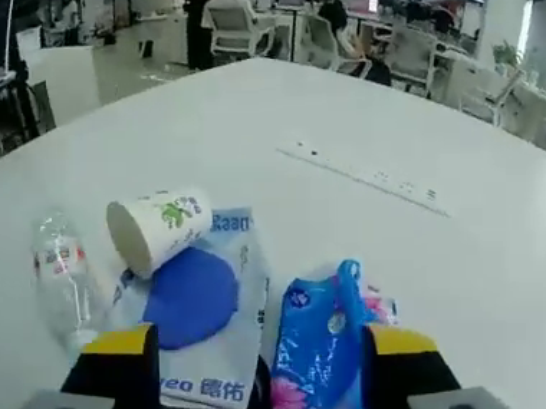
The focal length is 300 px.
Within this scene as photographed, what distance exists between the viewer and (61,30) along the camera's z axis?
390.3 cm

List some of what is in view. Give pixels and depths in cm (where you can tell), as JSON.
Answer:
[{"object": "blue packet", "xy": [322, 342], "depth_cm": 21.0}, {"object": "paper cup", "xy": [158, 227], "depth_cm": 22.9}, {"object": "blue round lid", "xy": [200, 317], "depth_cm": 21.7}, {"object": "clear bottle", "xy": [63, 274]}]

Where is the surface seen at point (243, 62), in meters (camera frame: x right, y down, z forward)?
(-0.101, -0.504, 0.988)

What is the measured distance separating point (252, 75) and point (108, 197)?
0.62m

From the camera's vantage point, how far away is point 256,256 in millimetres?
276

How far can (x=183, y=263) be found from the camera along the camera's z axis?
26.3 cm

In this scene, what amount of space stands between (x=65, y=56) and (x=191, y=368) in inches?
83.44

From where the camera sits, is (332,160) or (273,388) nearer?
(273,388)

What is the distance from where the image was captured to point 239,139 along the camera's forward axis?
1.650 ft

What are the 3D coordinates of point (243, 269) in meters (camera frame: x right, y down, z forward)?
(-0.026, 0.057, 0.262)

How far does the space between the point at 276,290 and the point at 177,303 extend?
0.09 m

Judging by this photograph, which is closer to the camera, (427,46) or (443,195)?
(443,195)

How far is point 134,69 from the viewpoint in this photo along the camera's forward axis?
3805mm

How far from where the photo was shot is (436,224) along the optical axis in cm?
36.1

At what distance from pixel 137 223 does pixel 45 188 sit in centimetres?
28.6

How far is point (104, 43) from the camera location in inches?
177.45

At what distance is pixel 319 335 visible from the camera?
21.6cm

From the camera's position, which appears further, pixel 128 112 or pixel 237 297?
pixel 128 112
